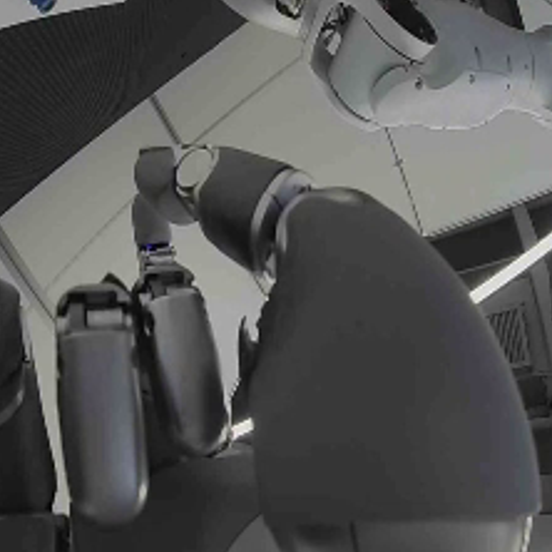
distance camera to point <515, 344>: 196cm.
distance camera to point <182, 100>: 159cm.
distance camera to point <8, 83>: 28cm.
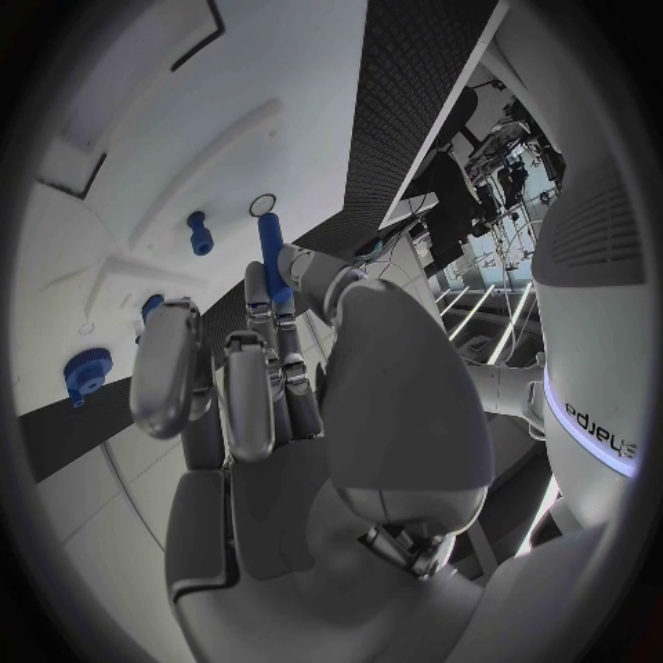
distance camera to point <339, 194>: 18cm.
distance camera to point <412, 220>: 55cm.
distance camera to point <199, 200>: 8cm.
